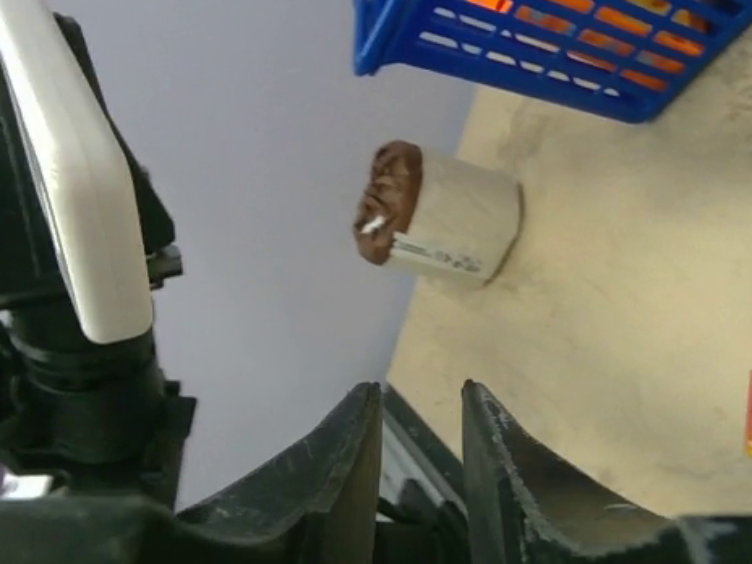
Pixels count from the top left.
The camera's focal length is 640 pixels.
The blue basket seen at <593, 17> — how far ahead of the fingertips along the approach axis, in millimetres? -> 281 mm.
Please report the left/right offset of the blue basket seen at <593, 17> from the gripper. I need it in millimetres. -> Right 97 mm.
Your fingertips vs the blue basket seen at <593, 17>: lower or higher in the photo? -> Lower.
